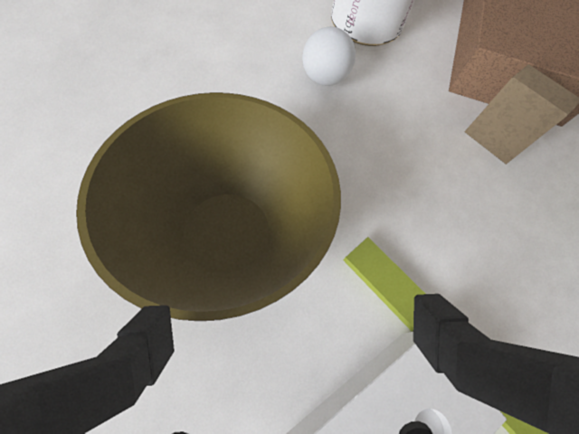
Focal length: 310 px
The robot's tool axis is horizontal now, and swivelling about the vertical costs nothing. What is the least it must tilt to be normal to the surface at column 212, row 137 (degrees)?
28 deg

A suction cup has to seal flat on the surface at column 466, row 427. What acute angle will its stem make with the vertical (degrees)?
0 deg

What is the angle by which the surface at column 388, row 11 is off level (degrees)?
90 deg

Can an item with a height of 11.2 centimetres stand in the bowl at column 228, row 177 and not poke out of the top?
no

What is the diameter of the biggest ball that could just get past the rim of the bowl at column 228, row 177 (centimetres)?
10.9 centimetres

